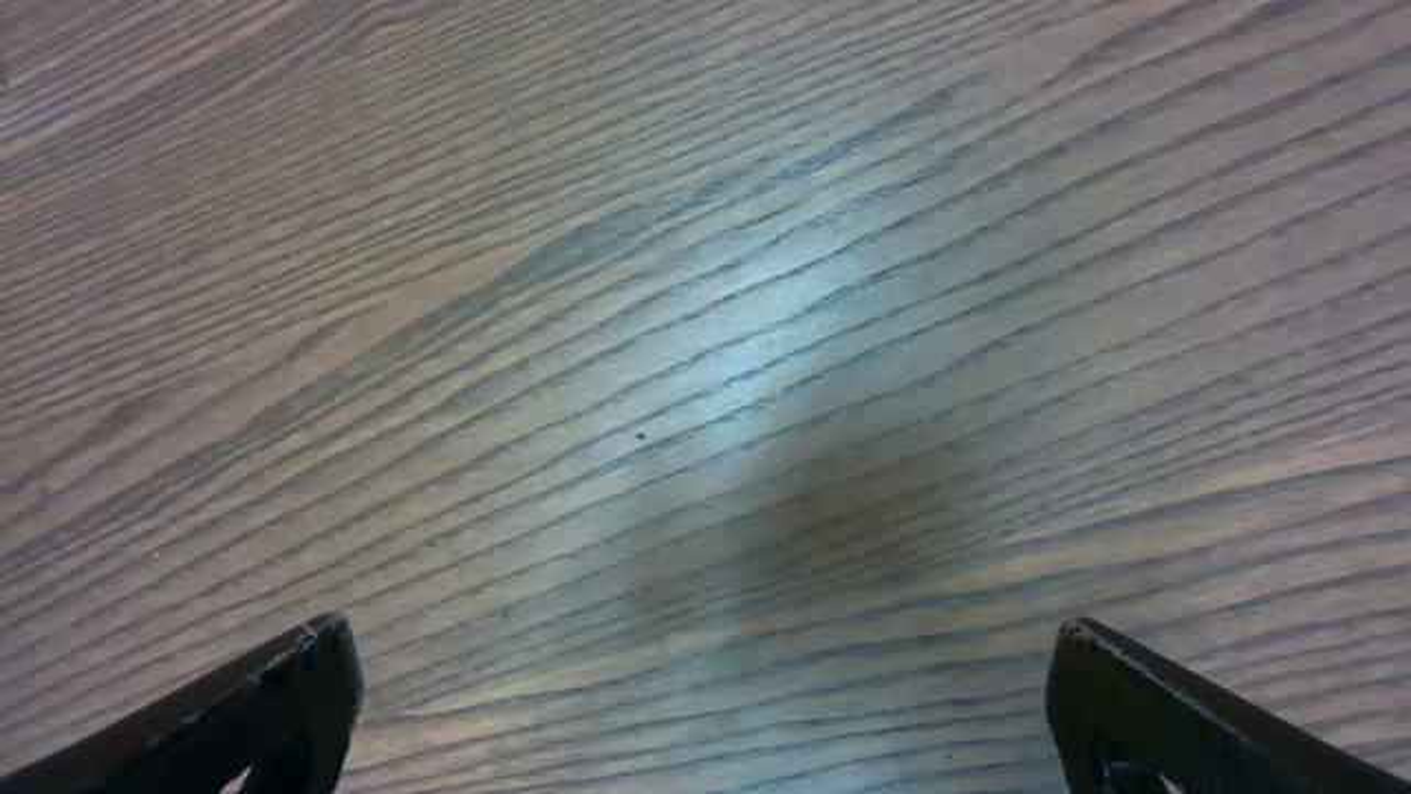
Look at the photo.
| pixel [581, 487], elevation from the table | 0.0 cm. |
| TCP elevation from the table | 10.4 cm. |
